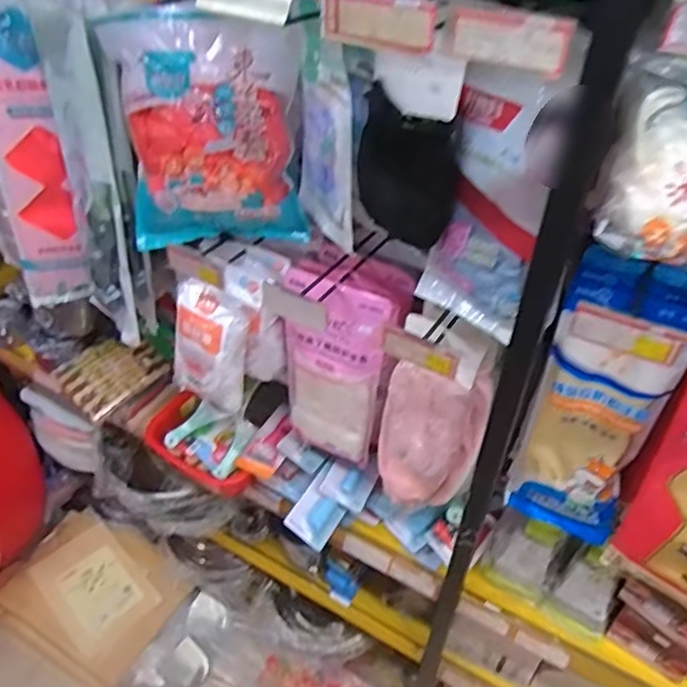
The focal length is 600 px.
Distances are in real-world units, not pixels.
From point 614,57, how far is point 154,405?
3.397 ft

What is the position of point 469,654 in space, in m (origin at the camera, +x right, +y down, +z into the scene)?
(0.241, 0.591, 1.146)

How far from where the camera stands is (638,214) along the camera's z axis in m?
0.511

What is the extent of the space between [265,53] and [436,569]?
84.3 cm

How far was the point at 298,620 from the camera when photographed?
1459 millimetres

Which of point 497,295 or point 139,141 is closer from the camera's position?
point 497,295

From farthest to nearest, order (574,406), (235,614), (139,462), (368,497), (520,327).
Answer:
(235,614)
(139,462)
(368,497)
(574,406)
(520,327)

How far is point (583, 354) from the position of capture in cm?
69.5

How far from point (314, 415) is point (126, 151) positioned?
498mm

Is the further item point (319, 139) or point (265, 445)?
point (265, 445)

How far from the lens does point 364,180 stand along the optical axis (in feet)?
2.340

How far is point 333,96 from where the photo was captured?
0.686 meters

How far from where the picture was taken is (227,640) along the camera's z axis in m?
1.466

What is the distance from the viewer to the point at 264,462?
1.093 metres

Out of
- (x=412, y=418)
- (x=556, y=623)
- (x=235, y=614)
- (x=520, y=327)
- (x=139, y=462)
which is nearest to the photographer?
(x=520, y=327)

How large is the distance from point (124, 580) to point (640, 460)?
49.45 inches

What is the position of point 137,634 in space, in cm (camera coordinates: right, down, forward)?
(-47.9, 67.7, 142.9)

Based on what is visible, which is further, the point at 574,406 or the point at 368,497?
the point at 368,497

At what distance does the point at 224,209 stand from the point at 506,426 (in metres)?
0.467

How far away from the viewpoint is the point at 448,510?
104.8 cm

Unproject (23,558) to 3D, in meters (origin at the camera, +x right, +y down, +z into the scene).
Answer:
(-0.828, 0.557, 1.598)

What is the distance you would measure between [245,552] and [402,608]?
37.3 cm

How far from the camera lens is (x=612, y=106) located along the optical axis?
49.0 cm
